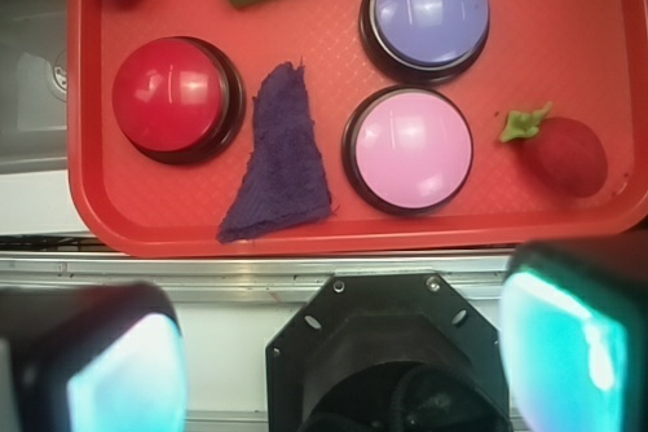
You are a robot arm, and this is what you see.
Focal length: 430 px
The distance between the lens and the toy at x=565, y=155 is 10.2 inches.
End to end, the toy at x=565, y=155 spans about 2.7 inches.
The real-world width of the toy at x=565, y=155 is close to 1.7 inches.
